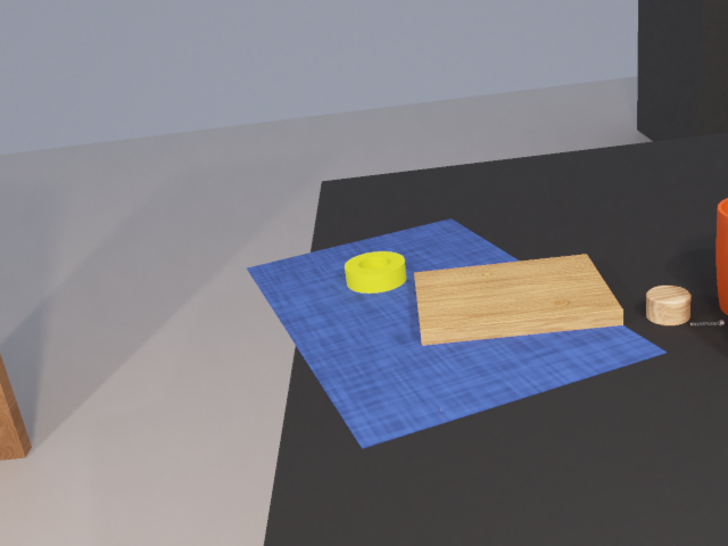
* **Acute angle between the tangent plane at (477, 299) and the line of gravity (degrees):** 90
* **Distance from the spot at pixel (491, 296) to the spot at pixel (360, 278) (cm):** 14
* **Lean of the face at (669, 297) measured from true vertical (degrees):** 88
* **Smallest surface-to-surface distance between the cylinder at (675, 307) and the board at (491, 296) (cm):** 2
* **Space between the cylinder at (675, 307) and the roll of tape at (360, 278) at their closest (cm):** 23
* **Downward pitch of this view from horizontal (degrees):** 23
